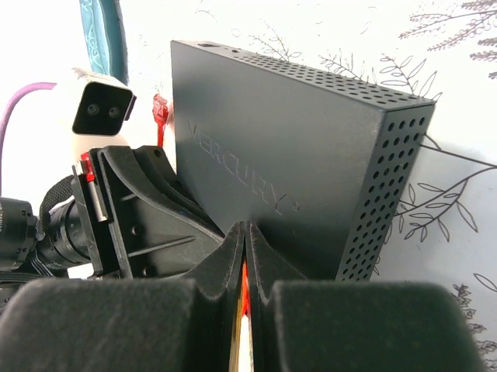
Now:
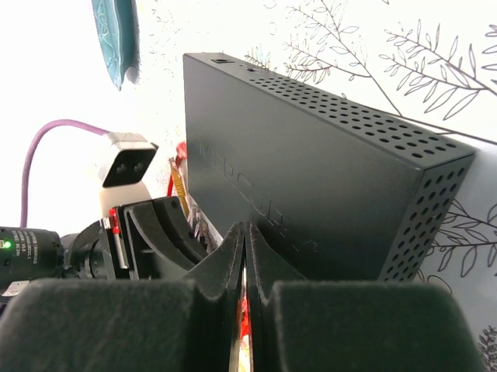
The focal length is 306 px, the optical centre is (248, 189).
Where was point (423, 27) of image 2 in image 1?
[343, 53]
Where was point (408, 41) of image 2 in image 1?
[335, 63]
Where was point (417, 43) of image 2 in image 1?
[340, 65]
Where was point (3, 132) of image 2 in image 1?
out of view
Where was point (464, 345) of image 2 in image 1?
on the gripper
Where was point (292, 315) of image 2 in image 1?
on the gripper
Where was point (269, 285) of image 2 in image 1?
on the gripper
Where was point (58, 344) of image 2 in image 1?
on the gripper
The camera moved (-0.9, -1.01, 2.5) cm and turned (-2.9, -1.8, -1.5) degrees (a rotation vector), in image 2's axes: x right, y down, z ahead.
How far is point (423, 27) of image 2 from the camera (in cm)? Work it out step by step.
Match in image 1: (343, 53)
Lens distortion: small
Corrected for the turn = (343, 53) rotated by (2.9, 1.8, 1.5) degrees = (360, 35)
Disparity in x = 360 − 423 = -63 px
Pixels from centre = 360 − 248 = 112 px
Depth = (focal length × move right − pixels from centre × move ahead) ÷ disparity = (306 × (-0.9) − 112 × 2.5) ÷ (-63) = (-275.4 − 280) ÷ (-63) = -555.4 ÷ (-63) = 8.8 cm
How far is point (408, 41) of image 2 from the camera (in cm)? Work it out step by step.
Match in image 1: (335, 63)
Lens distortion: small
Corrected for the turn = (335, 63) rotated by (2.9, 1.8, 1.5) degrees = (351, 46)
Disparity in x = 351 − 408 = -57 px
Pixels from centre = 351 − 248 = 103 px
Depth = (focal length × move right − pixels from centre × move ahead) ÷ disparity = (306 × (-0.9) − 103 × 2.5) ÷ (-57) = (-275.4 − 257.5) ÷ (-57) = -532.9 ÷ (-57) = 9.3 cm
